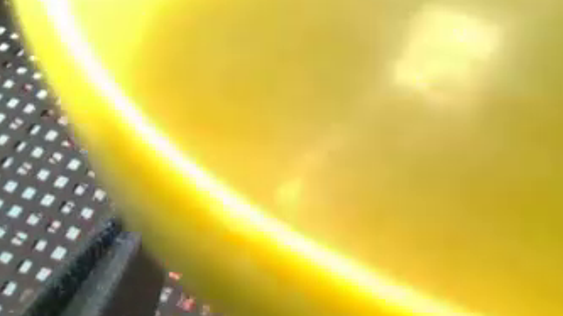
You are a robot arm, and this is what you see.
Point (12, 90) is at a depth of 0.31 meters.
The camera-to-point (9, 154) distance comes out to 0.29 meters.
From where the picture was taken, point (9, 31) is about 0.33 meters away.
